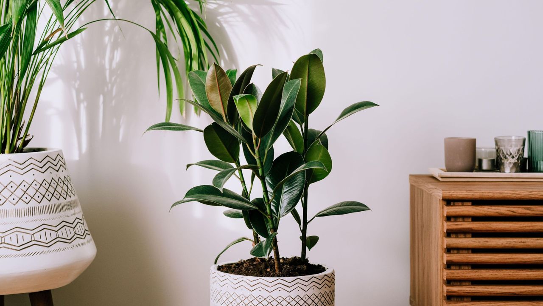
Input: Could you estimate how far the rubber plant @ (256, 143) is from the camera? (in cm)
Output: 115 cm
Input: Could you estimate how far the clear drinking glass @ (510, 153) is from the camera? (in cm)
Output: 137 cm
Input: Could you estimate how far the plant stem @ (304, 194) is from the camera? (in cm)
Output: 125 cm
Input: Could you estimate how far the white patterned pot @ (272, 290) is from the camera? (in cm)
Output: 114 cm
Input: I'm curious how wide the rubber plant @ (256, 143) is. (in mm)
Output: 420 mm
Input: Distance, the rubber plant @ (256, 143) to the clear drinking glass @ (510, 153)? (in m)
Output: 0.58 m
